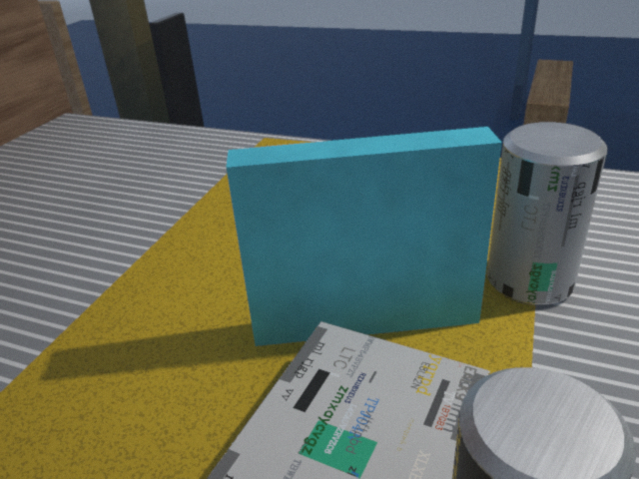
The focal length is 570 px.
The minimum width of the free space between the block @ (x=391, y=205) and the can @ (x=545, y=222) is 2 cm.
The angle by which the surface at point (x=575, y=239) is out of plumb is 0°.
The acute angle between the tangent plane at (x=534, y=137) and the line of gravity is 90°.
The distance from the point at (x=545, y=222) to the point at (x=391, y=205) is 11 cm.
